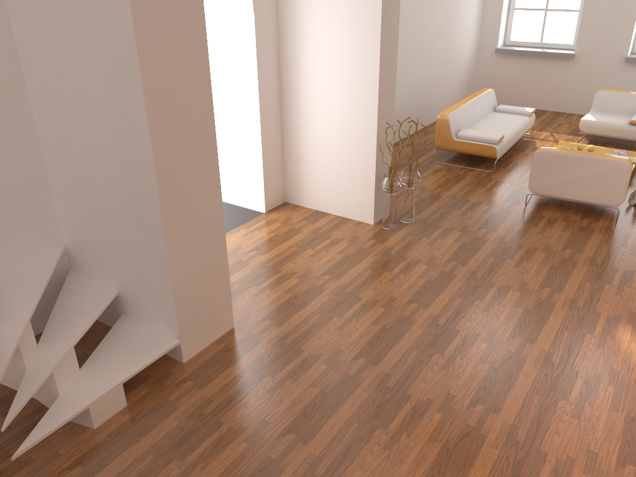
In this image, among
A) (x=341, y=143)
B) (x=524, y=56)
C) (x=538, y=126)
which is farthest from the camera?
(x=524, y=56)

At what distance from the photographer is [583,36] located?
29.9 feet

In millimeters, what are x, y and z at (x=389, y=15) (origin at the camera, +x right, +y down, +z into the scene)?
(629, -1957, 4827)

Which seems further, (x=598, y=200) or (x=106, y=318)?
(x=598, y=200)

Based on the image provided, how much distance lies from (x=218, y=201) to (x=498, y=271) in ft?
8.28

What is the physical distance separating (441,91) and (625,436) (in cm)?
708

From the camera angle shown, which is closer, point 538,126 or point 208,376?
point 208,376

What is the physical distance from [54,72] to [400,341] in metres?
2.79

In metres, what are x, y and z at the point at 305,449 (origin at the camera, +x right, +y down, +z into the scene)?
(-0.07, 1.15, 2.99)

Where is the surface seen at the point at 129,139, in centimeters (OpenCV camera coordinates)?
(-106, -55, 308)

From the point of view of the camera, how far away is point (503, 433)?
308 centimetres

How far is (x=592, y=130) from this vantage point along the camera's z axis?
25.8 ft

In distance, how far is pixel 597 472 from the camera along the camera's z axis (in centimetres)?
284

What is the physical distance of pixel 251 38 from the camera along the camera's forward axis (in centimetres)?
514

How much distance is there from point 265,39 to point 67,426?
3737 mm

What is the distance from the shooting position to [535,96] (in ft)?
32.4

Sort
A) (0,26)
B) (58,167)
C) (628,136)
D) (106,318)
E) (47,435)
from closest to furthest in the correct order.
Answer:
(47,435) < (0,26) < (58,167) < (106,318) < (628,136)

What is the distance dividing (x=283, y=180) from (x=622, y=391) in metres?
3.81

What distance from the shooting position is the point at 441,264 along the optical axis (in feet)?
15.9

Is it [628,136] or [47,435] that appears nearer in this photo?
[47,435]

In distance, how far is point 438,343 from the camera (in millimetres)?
3819

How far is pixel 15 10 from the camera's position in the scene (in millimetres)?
3232

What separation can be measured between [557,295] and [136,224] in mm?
3204
